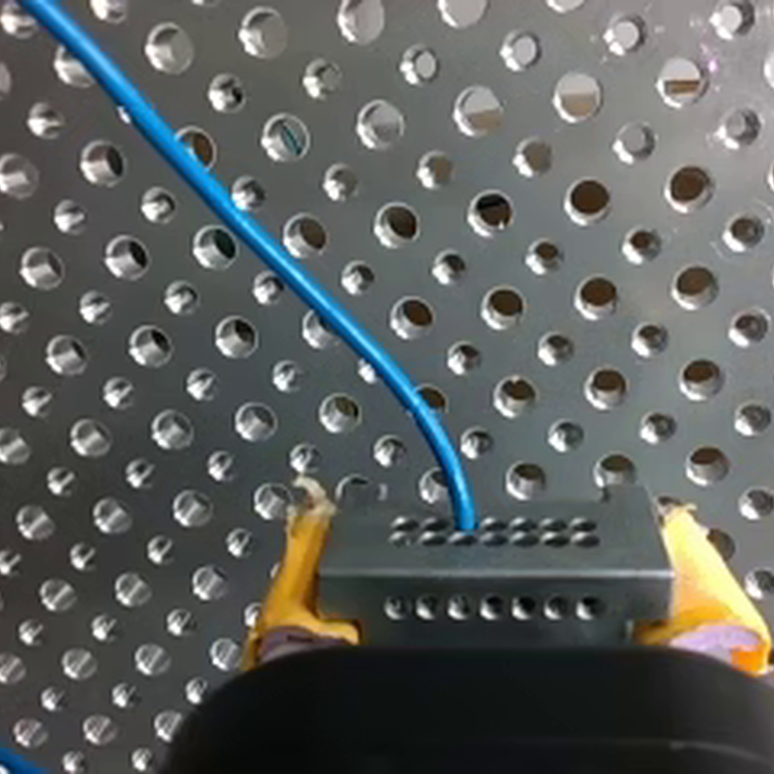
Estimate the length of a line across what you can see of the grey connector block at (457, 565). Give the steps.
Physical size ≈ 4.0 cm
Edges: (320, 565), (669, 565)
Size in the image = 669 − 320 = 349 px
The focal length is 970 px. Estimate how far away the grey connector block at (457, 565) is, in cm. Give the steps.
Distance from the camera = focal length × physical size / size in the image = 970 × 4.0 / 349 = 11.1 cm
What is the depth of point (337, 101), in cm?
19.6
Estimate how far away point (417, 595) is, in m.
0.11
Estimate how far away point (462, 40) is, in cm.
19.0
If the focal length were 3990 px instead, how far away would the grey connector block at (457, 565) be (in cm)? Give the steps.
Distance from the camera = focal length × physical size / size in the image = 3990 × 4.0 / 349 = 45.7 cm
